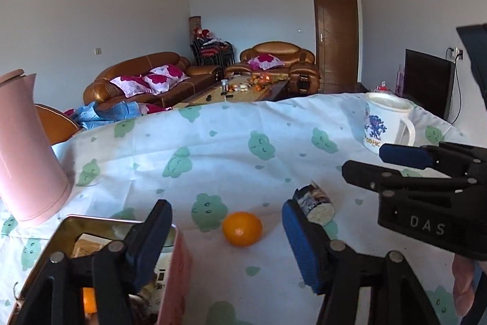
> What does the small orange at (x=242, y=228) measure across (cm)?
About 4 centimetres.
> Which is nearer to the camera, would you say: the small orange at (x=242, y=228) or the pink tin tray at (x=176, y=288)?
The pink tin tray.
